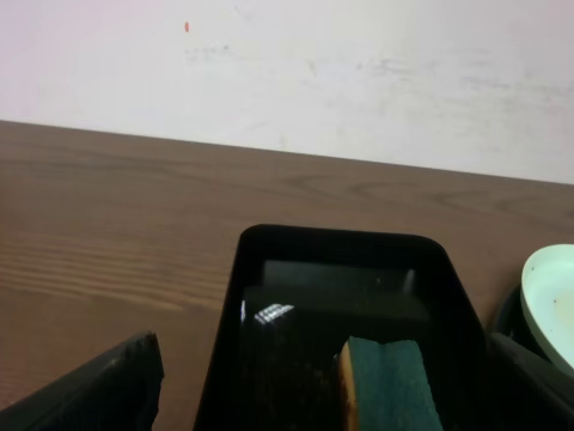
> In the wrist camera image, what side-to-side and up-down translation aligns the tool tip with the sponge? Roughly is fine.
Right: 4 centimeters and down: 13 centimeters.
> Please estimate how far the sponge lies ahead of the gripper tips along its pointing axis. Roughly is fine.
Approx. 11 centimeters.
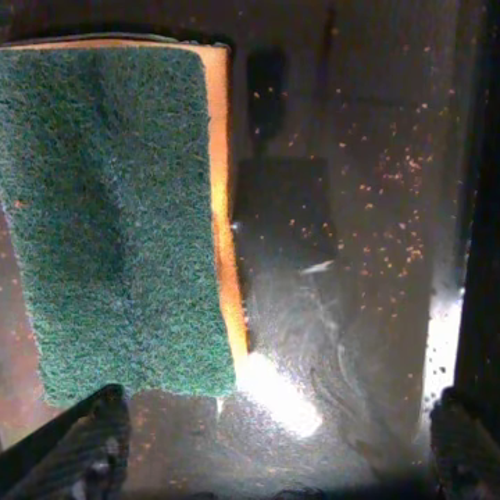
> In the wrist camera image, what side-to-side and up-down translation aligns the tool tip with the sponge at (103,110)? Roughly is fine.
Left: 4 centimeters and up: 6 centimeters.
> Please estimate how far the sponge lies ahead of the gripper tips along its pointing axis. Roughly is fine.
Approx. 3 centimeters.
